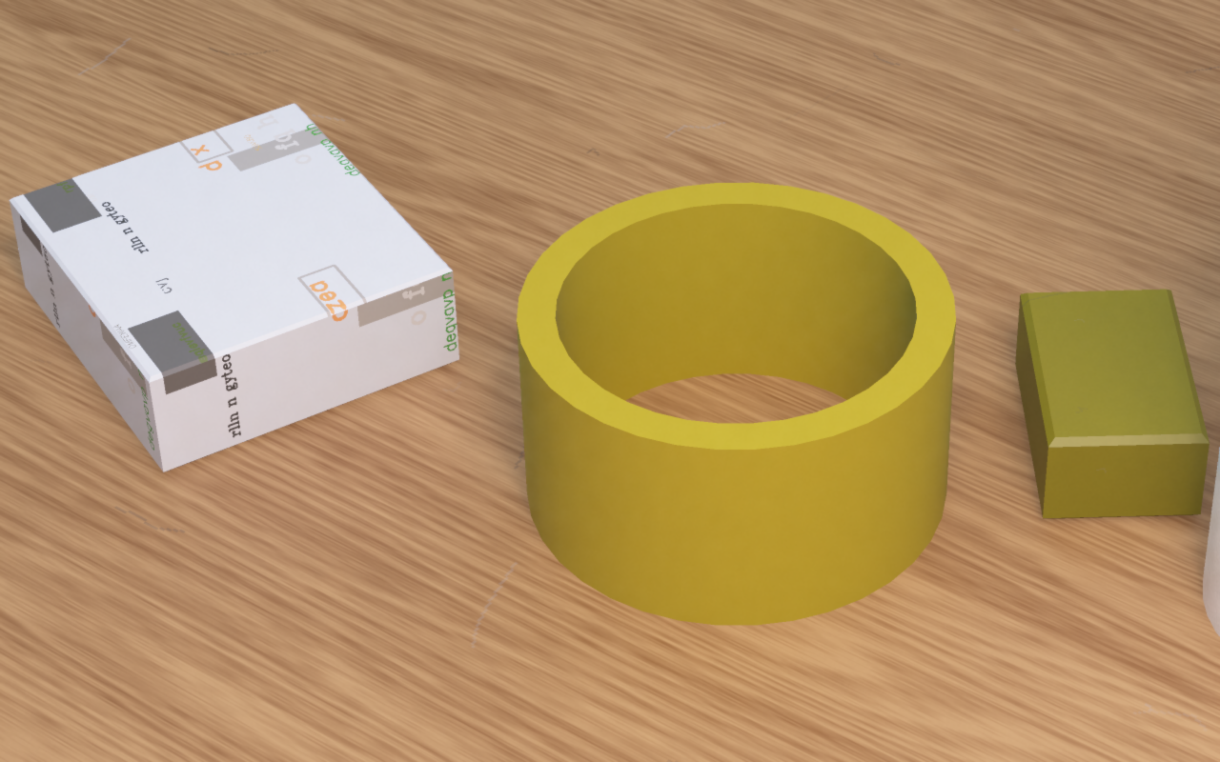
### How far is the block at (x=1110, y=405) from where the picture was taken?
25.7 inches

### how far away is the block at (x=1110, y=405) from the box at (x=234, y=284)
7.7 inches

### Estimate how far from the lens the box at (x=234, y=284) is.
27.1 inches

### camera to point (x=453, y=242) distance pls
29.3 inches

### Find the distance between point (x=121, y=193) and point (x=819, y=550).
7.8 inches

### How far from the camera would you say point (x=121, y=193) is?
28.2 inches

